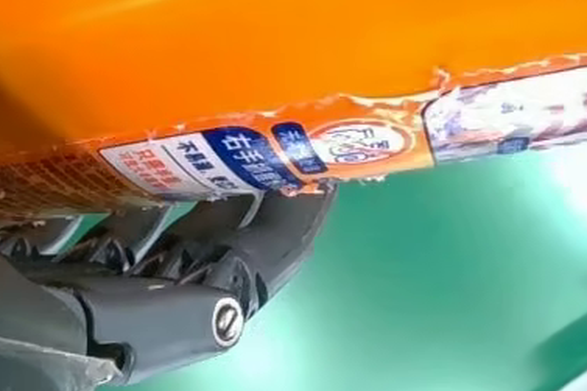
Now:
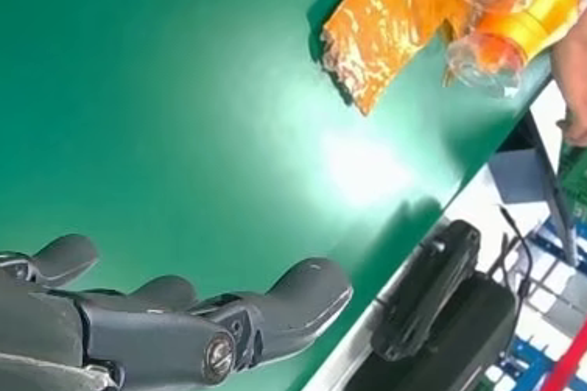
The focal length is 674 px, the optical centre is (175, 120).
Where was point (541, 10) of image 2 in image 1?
out of view
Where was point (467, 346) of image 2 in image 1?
out of view
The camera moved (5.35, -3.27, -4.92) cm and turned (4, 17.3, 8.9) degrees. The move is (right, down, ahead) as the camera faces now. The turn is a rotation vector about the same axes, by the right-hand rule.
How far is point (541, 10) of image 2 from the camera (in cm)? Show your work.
Match in image 1: out of view, so can't triangulate
Estimated depth ≈ 52.3 cm
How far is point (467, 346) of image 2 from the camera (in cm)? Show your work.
Match in image 1: out of view, so can't triangulate
Estimated depth ≈ 86.7 cm
